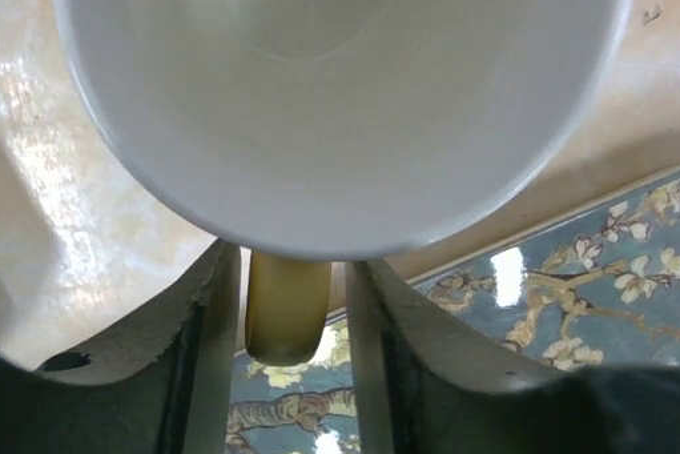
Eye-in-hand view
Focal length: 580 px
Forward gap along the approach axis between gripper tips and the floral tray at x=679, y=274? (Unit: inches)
1.2 inches
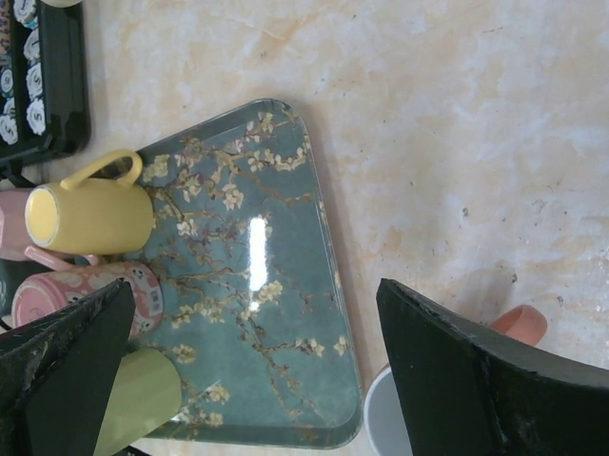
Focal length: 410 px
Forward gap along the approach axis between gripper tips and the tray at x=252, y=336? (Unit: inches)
3.8 inches
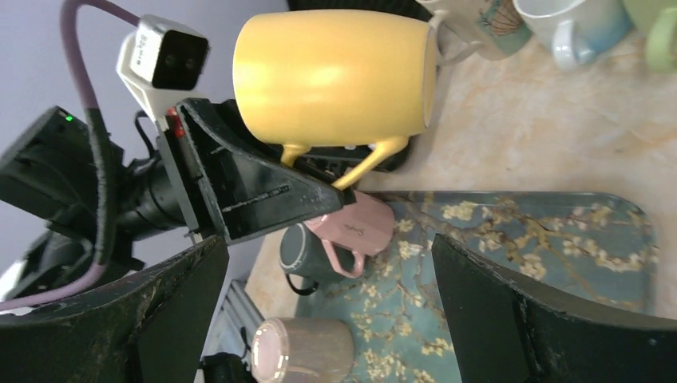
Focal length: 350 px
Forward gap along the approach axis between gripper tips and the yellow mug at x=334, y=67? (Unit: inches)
3.1 inches
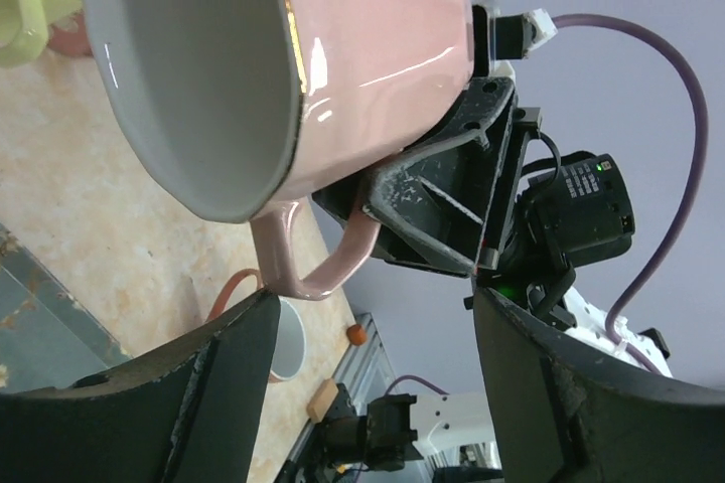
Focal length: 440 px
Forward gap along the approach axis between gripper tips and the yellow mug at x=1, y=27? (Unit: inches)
8.0 inches
